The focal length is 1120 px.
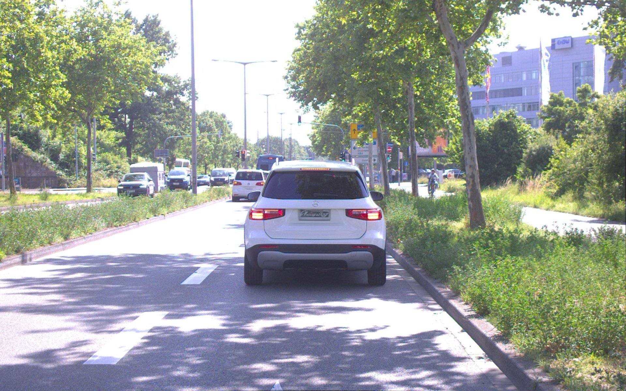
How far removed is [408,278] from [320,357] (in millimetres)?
6772

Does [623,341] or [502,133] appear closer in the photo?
[623,341]

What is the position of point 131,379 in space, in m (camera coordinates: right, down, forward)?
(-1.30, 1.35, 8.10)

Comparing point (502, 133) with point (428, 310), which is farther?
point (502, 133)

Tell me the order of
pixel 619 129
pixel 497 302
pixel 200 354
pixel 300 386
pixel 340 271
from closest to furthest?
pixel 300 386 < pixel 200 354 < pixel 497 302 < pixel 340 271 < pixel 619 129

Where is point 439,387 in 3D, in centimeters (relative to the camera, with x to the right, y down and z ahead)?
(90, 136, 784)

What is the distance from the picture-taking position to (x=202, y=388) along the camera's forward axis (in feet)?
25.6

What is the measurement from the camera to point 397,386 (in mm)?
7859

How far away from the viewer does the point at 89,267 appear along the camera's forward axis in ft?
57.1

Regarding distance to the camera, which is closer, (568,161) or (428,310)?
(428,310)

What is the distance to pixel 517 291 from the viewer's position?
11.0 metres

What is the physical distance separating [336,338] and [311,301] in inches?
114

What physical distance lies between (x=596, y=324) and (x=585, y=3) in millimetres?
17561

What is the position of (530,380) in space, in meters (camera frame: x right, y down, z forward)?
(1.49, 1.27, 7.56)

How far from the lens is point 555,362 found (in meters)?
7.89

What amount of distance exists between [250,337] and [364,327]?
126 centimetres

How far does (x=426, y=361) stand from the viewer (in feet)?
28.7

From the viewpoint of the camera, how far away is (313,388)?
25.4ft

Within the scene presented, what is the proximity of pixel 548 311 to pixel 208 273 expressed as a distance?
8.55 metres

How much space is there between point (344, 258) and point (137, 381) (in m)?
5.71

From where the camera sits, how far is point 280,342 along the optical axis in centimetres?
971

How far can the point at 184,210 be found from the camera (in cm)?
3779

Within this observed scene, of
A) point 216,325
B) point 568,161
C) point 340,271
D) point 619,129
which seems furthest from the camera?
point 568,161
